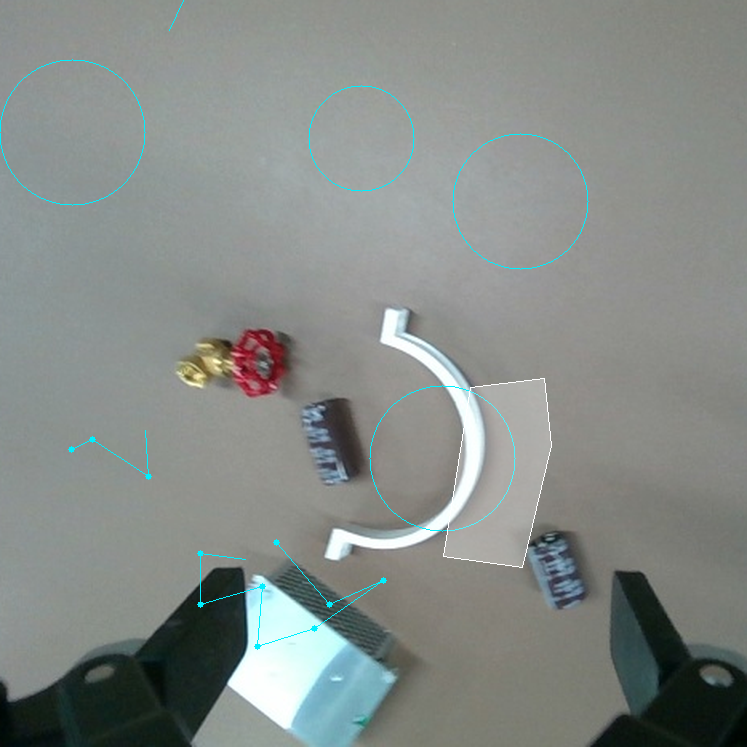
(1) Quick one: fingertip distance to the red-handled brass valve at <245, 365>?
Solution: 32.5 cm
